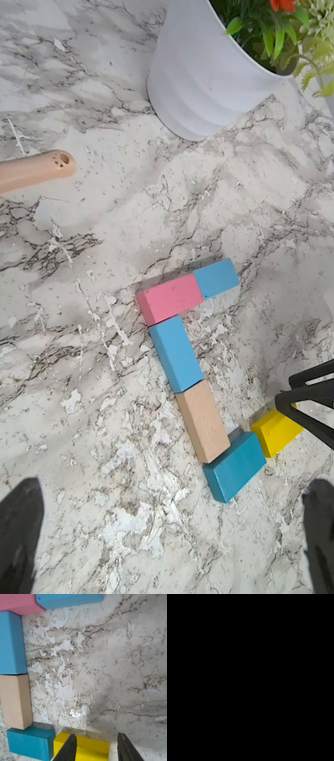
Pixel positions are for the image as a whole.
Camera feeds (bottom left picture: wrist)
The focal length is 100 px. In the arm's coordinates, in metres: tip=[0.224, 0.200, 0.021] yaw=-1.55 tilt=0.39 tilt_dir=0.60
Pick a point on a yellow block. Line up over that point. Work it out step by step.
Yellow block: pixel (90, 755)
Spot straight below the gripper: (98, 730)
Offset right in the picture ≈ -0.004 m
Offset up in the picture ≈ -0.016 m
Picture right, in the arm's axes = (cos(yaw), sin(yaw)) = (cos(-1.55), sin(-1.55)) = (0.021, -1.000)
Picture up, in the arm's axes = (-sin(yaw), cos(yaw)) = (1.000, 0.021)
Move = offset right × picture right + offset up × picture up = -0.004 × (0.021, -1.000) + (-0.016) × (1.000, 0.021) = (-0.016, 0.004) m
Goal = tip + move = (0.224, 0.200) + (-0.016, 0.004) = (0.208, 0.204) m
Length of the move = √((-0.016)² + 0.004²) = 0.016 m
Lined up to begin with (within 0.02 m)? 0.016 < 0.02, so yes
